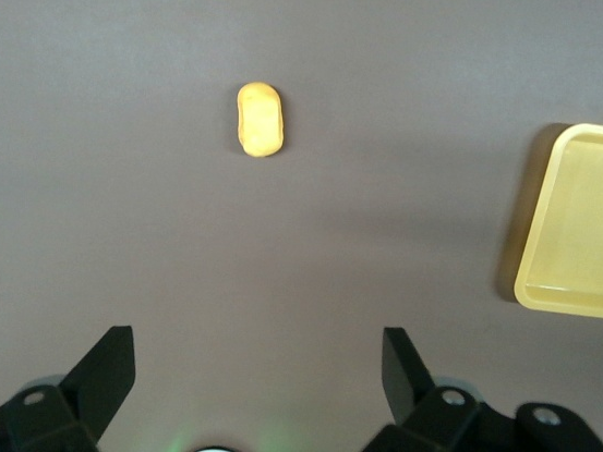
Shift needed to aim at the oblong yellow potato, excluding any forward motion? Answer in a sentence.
To center the oblong yellow potato on the tool axis, the gripper moves 2.2 cm left and 14.0 cm up.
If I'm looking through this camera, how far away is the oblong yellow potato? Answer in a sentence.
The range from the camera to the oblong yellow potato is 50.0 cm.
